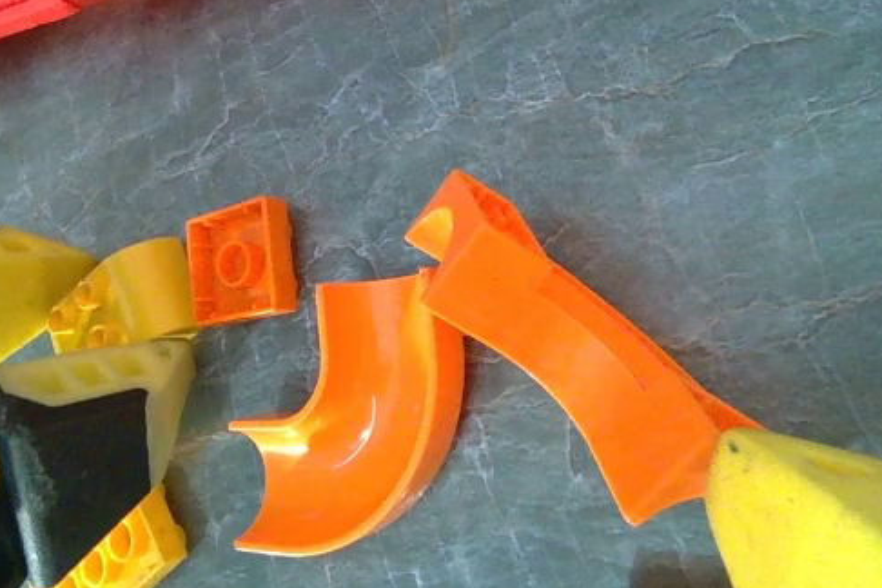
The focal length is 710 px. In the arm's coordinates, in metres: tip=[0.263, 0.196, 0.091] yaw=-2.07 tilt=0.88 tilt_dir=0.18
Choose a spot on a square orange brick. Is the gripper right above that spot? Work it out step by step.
Square orange brick: pixel (236, 244)
Where the gripper would land: (565, 411)
Gap right in the image ≈ -0.088 m
Gap up in the image ≈ 0.042 m
Image right, in the arm's axes = (cos(yaw), sin(yaw)) = (cos(-2.07), sin(-2.07)) = (-0.479, -0.878)
Image up, in the arm's axes = (-sin(yaw), cos(yaw)) = (0.878, -0.479)
Move = gap right × image right + gap up × image up = -0.088 × (-0.479, -0.878) + 0.042 × (0.878, -0.479) = (0.079, 0.057) m
Target = tip + move = (0.263, 0.196) + (0.079, 0.057) = (0.342, 0.253) m
Distance to move = √(0.079² + 0.057²) = 0.097 m
Lined up (within 0.02 m)? 0.097 ≥ 0.02, so no
